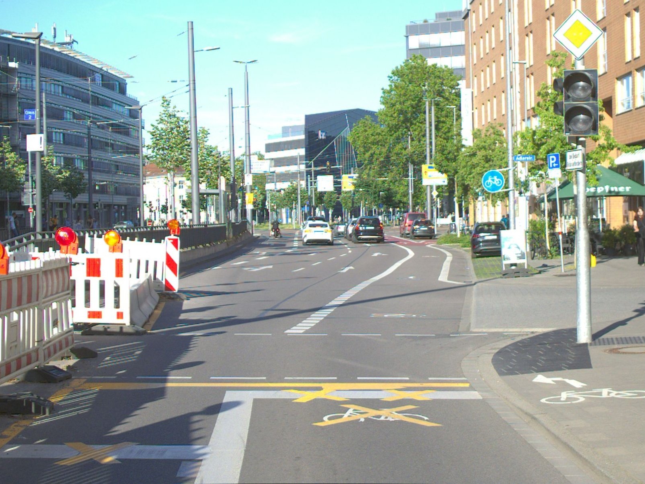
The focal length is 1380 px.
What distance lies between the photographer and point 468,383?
42.5ft

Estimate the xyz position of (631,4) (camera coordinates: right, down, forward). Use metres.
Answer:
(14.79, -11.29, 66.19)

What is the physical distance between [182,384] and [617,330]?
729 centimetres

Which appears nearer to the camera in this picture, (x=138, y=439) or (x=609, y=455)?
(x=609, y=455)

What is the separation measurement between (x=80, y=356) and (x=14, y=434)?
200 inches

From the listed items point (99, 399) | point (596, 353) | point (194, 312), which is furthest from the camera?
point (194, 312)

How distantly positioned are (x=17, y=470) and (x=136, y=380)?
4.71m

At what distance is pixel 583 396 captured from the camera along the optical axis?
11396mm

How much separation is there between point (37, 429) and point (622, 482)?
4.37 m

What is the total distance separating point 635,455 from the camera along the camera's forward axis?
8535 mm

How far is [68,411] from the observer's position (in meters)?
10.9

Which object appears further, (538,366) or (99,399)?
(538,366)

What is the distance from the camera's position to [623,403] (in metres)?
10.9

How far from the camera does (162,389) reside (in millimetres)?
12341

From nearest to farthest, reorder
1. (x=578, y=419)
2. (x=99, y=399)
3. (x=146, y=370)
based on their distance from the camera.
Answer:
(x=578, y=419)
(x=99, y=399)
(x=146, y=370)

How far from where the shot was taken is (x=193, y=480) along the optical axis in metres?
8.09

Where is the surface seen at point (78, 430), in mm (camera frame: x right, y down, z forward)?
(-1746, 1342, 9871)

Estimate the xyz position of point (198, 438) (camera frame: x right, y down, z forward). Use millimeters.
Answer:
(-862, 1351, 9554)

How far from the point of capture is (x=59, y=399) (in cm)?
1154

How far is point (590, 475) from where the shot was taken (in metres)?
8.38

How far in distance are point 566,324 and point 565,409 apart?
8.68 metres

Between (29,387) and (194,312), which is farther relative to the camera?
(194,312)

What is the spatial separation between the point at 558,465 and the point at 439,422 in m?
1.89
